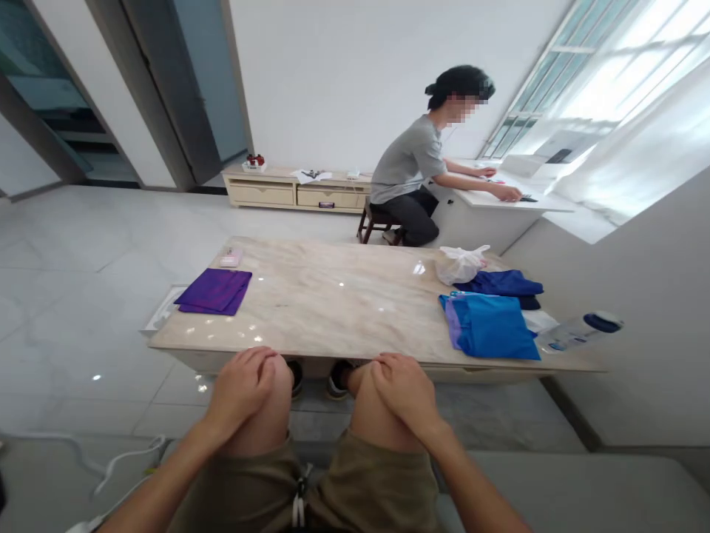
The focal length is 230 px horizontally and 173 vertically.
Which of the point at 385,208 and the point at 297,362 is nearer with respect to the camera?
the point at 297,362

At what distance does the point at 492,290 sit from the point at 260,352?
873mm

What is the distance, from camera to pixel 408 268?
1.067 metres

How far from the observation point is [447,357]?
0.695 metres

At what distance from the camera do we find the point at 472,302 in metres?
0.790

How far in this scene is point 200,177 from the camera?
2680mm

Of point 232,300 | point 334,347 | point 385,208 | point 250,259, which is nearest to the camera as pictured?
point 334,347

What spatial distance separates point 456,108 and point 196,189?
295.2cm

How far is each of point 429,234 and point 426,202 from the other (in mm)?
316

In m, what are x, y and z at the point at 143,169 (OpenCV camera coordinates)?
(-2.287, -1.393, 2.231)

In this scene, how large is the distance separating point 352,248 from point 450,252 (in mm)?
418

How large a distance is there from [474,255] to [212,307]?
38.06 inches

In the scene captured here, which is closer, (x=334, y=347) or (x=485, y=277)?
(x=334, y=347)

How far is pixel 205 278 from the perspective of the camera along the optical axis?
795 mm

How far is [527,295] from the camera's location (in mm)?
929

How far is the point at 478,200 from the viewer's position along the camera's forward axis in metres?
1.236

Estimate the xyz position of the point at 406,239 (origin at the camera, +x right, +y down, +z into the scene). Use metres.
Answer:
(0.355, -0.255, 1.697)

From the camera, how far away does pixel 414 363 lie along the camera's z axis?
1.443 ft

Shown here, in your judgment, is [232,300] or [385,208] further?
[385,208]

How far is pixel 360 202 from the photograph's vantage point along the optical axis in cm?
222.2

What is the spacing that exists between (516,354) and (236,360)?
2.438 feet

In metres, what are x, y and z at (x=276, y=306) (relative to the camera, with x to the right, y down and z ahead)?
(-0.269, 0.183, 0.762)

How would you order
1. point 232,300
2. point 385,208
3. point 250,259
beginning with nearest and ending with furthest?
point 232,300 < point 250,259 < point 385,208
